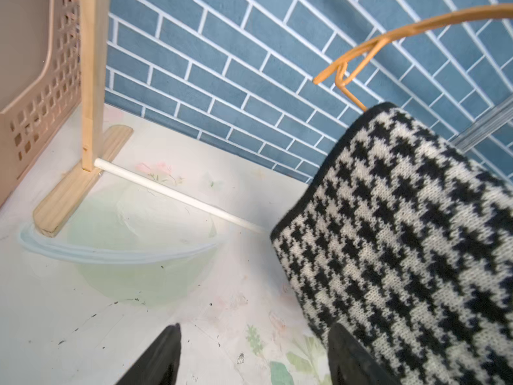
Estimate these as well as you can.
Would the gripper still be short of the black-and-white houndstooth scarf near <421, 254> after advancing 0.04 metres in the direction it points? Answer yes or no. Yes
Could you work out how far sideways the hand needs to shift to line up with the black-and-white houndstooth scarf near <421, 254>? Tell me briefly. Maybe 0.132 metres right.
